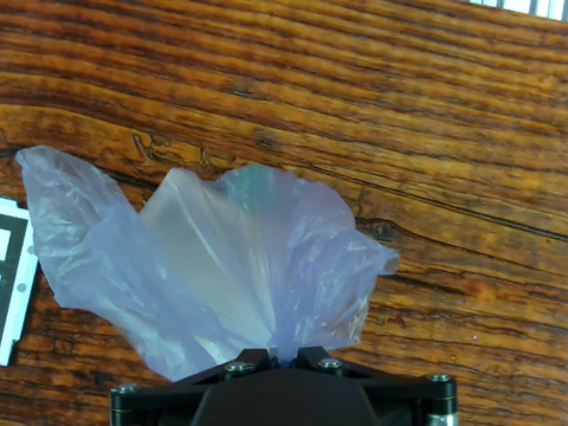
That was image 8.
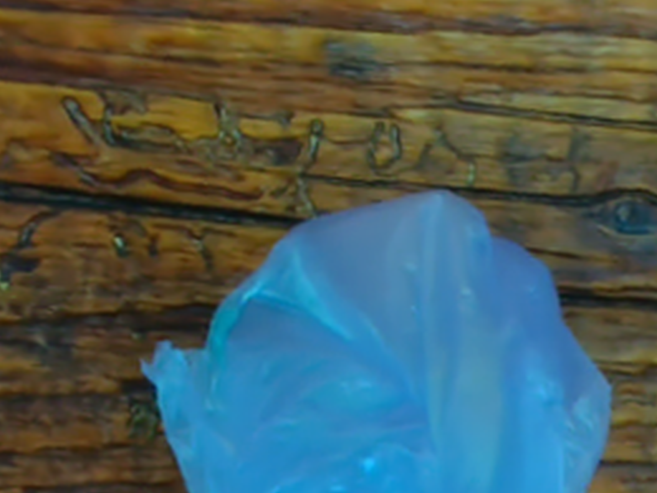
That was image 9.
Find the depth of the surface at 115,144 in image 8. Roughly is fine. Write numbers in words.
sixty-two centimetres
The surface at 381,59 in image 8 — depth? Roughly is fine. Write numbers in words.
sixty-three centimetres
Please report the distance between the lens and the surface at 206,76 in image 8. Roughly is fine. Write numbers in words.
sixty-two centimetres
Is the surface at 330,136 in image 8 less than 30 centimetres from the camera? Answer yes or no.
no
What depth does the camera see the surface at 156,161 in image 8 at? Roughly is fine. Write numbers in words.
sixty-two centimetres
